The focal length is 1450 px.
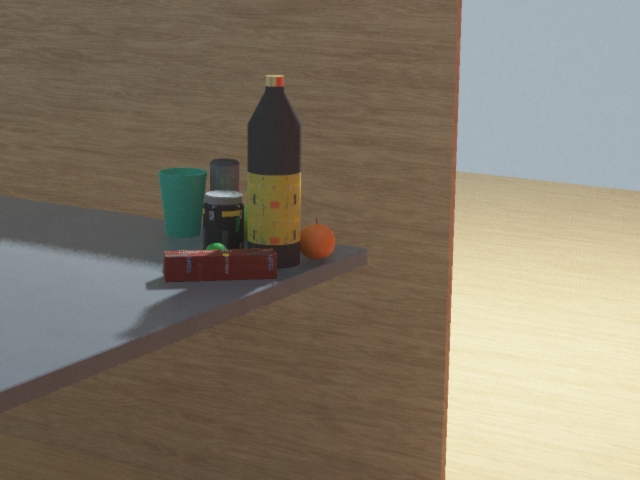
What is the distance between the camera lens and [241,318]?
3.086 m

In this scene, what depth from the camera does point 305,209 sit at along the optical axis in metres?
2.953

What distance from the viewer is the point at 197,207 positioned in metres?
2.587

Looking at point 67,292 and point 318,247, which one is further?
point 318,247

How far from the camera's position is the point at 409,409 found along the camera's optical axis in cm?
291.4

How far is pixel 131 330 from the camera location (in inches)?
79.37

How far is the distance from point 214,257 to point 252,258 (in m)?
0.060

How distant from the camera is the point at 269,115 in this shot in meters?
2.331

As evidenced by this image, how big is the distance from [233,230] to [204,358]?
0.783m

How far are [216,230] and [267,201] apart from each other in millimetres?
124

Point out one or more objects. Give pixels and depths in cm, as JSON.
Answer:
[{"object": "cup", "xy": [182, 200], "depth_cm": 256.9}, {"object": "bottle", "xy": [274, 175], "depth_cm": 234.2}]

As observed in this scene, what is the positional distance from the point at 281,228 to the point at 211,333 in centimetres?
82.0

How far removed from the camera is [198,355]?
3.163m

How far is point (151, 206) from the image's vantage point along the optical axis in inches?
124.19

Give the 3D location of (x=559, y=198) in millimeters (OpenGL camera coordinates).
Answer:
(1079, 187, -6541)

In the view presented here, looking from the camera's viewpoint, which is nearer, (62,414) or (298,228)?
(298,228)

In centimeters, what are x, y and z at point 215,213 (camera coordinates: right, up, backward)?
(-17.4, 4.4, -242.1)
